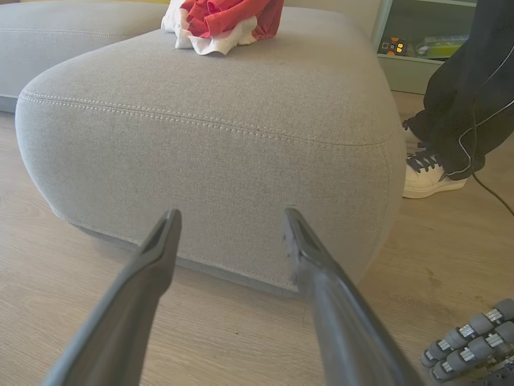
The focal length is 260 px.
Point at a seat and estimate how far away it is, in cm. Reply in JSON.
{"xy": [219, 134], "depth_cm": 28.5}
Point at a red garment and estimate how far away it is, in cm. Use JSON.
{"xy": [219, 22], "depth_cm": 34.7}
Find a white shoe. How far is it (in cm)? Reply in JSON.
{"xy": [428, 179], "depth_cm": 71.3}
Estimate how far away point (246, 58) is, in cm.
36.3
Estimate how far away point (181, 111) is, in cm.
29.8
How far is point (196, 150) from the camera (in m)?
0.296
